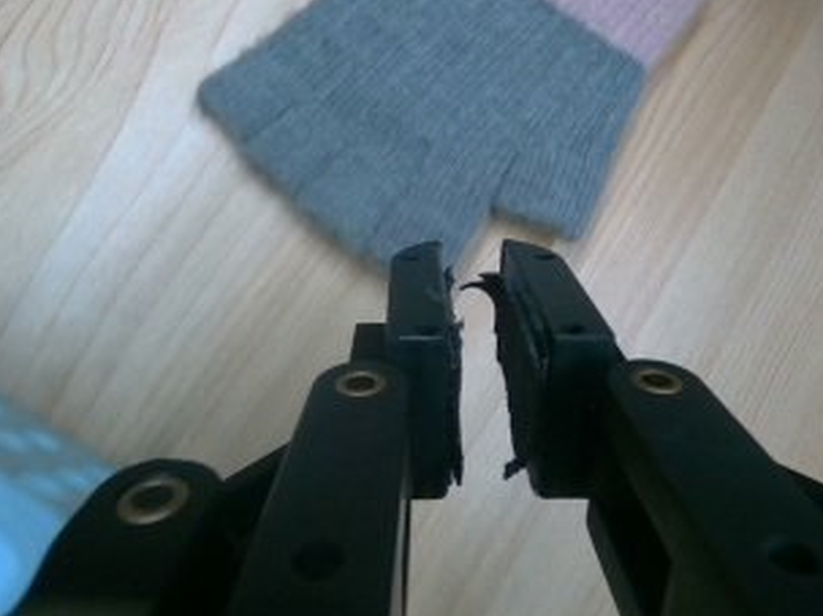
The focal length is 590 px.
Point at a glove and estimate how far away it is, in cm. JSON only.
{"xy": [427, 101], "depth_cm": 17.7}
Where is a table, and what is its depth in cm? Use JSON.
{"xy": [58, 251], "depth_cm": 15.7}
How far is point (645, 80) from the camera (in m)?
0.204
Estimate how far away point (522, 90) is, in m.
0.185
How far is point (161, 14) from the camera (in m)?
0.176
